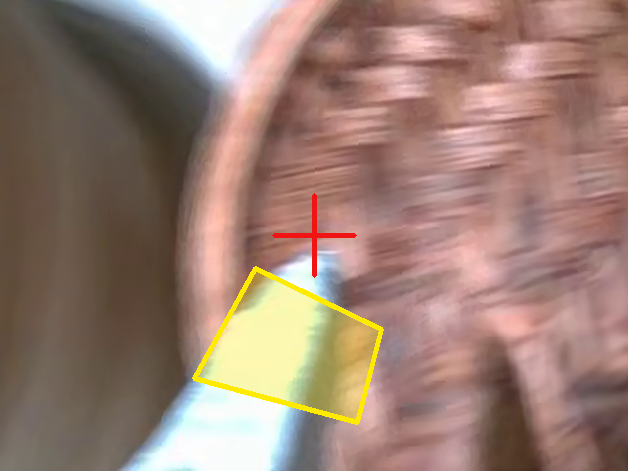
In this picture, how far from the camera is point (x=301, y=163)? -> Close to 10.6 in.
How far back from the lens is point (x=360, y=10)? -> Estimated at 10.7 in.
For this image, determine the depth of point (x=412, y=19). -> 10.5 in from the camera.
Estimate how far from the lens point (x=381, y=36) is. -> About 10.6 in.
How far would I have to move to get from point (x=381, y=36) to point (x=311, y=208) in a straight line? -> Best guess: 2.2 in.
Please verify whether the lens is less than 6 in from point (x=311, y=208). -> no
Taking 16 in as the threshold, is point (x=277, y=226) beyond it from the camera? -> no
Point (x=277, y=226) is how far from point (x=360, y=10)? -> My estimate is 2.7 in.
